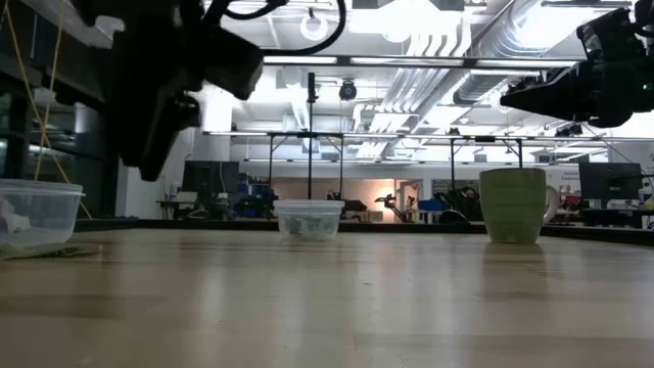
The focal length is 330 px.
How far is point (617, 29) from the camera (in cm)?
34.2
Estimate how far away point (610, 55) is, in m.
0.36
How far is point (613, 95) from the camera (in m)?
0.32
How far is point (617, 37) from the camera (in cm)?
34.4
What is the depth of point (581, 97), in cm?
37.4
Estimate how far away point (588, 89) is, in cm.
36.8
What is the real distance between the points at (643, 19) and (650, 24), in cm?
0.8
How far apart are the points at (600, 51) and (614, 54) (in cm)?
1.5
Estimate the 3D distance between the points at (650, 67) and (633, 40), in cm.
4.4
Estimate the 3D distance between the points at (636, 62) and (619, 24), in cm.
5.0
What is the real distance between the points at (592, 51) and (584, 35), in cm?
2.2
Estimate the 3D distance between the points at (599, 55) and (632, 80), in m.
0.09
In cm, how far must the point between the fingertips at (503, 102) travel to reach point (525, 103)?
2.6
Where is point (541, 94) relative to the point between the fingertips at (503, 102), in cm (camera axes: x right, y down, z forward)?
3.1, -0.3, -2.7
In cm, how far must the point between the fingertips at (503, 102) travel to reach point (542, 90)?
4.4
